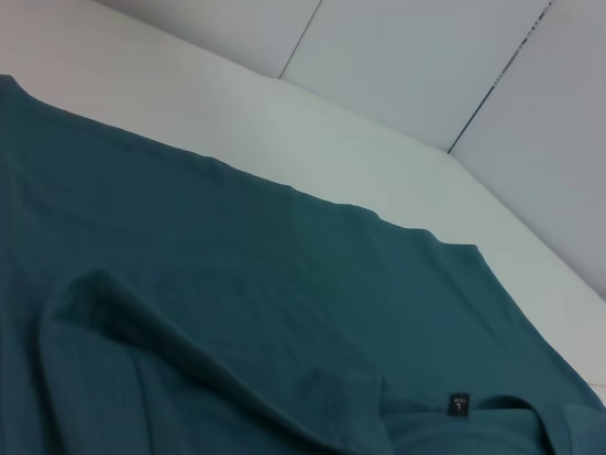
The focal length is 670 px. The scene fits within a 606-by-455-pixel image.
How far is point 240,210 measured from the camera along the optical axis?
21.46 inches

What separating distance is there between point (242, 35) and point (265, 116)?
0.608 ft

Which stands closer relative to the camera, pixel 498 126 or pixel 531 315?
pixel 531 315

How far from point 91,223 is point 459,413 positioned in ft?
0.881

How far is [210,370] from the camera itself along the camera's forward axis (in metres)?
0.346

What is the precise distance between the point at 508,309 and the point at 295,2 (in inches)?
20.36

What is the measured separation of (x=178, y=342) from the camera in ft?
1.122

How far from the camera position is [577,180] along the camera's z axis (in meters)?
1.016

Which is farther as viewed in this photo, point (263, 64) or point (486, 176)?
point (486, 176)

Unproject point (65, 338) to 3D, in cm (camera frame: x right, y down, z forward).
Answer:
(-11.4, 5.4, 32.5)

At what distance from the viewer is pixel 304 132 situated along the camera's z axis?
2.733 ft

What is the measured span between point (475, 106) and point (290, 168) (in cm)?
59.1

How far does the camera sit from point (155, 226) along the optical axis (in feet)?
1.494

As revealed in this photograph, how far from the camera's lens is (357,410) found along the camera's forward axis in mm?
403

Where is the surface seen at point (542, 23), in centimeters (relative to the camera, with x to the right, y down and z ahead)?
(39.3, -33.4, 111.2)

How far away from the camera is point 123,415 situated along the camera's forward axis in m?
0.303

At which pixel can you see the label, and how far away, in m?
(459,405), 0.452 m

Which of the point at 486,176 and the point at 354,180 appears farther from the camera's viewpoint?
the point at 486,176
